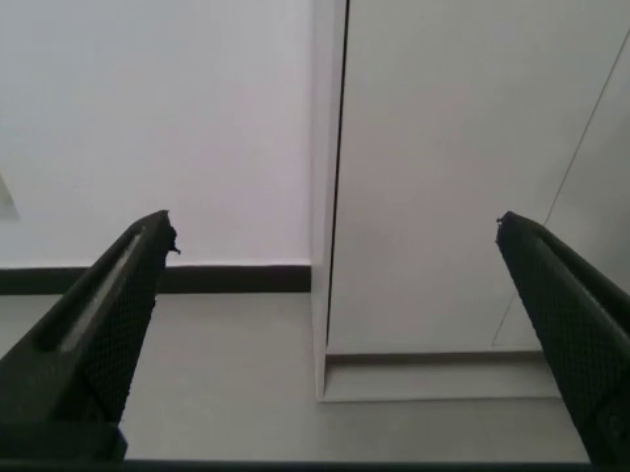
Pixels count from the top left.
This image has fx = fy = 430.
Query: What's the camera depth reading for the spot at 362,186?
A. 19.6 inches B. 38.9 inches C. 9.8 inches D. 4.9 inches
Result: A
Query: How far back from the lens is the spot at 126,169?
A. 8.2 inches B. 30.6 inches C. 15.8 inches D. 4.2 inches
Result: B
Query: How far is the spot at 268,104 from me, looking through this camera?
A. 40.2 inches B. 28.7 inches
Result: B
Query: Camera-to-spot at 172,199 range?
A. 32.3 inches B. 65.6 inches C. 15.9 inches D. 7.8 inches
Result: A
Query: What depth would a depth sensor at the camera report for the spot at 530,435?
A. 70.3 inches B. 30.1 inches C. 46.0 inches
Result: B
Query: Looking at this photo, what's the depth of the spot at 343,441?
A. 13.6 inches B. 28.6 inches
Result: B
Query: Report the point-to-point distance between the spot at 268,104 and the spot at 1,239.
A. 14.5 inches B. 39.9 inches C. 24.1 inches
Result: C
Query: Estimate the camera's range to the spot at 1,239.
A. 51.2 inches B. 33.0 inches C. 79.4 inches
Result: B
